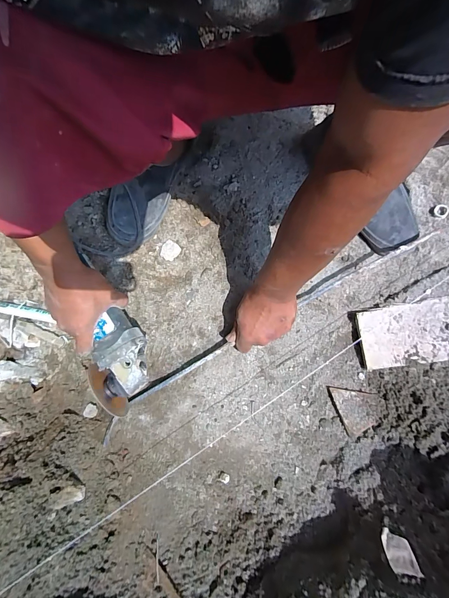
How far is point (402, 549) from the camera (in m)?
0.368
